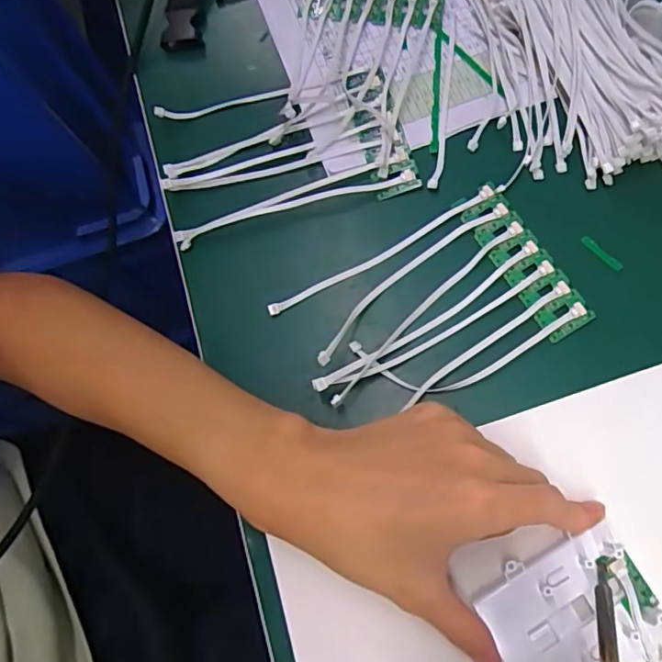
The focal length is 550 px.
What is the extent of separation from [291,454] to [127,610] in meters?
0.27

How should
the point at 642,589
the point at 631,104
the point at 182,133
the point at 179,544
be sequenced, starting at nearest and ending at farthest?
the point at 642,589 → the point at 631,104 → the point at 182,133 → the point at 179,544

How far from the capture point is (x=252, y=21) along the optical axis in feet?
1.40

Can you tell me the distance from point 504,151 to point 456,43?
0.323 feet

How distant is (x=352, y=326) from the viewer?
13.30 inches

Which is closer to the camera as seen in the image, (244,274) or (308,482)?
(308,482)

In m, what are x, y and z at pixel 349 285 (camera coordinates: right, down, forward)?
(0.013, -0.030, 0.351)

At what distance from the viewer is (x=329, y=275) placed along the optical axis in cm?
35.3

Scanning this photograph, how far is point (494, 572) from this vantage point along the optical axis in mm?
287

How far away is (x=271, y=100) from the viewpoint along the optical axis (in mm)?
401

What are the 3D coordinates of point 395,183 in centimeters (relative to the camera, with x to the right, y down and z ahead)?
(4.4, -10.0, 36.2)

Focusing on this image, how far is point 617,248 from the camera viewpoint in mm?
324

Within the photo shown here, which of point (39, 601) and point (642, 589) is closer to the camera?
point (642, 589)

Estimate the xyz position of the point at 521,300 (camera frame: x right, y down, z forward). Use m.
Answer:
(0.117, -0.019, 0.324)

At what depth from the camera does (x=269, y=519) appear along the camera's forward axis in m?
0.27

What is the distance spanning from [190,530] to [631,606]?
12.60 inches

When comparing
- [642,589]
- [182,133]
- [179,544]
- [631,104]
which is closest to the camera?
[642,589]

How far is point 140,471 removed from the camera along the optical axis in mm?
430

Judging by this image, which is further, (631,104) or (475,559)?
(631,104)

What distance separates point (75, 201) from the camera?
0.54m

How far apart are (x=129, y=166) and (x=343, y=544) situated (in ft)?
1.39

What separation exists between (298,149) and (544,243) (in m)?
0.18

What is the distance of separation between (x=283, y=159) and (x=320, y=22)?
0.409 feet
